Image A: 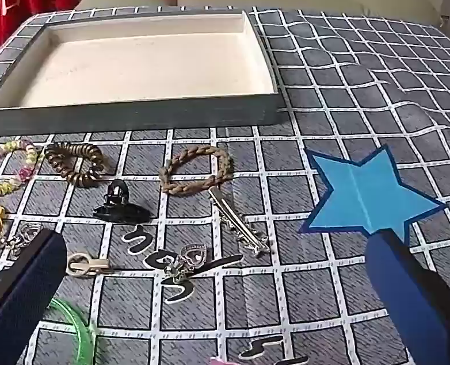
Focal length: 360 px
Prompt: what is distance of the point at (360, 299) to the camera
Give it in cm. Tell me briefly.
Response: 21.5 centimetres from the camera.

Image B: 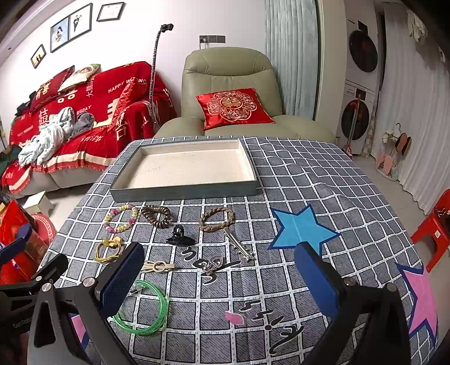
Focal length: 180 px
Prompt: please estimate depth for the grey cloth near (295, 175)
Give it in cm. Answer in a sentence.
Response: Its depth is about 39.7 centimetres.

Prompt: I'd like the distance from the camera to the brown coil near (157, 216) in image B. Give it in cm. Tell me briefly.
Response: Looks like 29.4 centimetres.

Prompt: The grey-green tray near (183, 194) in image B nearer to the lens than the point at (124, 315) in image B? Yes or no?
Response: no

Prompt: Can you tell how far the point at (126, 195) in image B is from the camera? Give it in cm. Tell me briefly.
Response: 31.0 centimetres.

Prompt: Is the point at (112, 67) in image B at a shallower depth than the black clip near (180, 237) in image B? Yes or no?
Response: no

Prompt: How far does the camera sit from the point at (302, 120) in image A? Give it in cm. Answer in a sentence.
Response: I'd estimate 33.8 centimetres.

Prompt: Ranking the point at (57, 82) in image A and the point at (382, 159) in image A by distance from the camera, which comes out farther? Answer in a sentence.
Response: The farther one is the point at (57, 82) in image A.

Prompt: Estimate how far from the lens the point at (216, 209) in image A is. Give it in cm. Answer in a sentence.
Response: I'd say 26.4 centimetres.

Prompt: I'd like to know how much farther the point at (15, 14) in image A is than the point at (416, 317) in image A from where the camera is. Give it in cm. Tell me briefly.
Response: by 72.1 centimetres

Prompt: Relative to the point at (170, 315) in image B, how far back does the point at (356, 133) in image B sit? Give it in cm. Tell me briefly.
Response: Around 137.1 centimetres deeper.

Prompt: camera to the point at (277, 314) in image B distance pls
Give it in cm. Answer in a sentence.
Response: I'd say 16.0 centimetres.

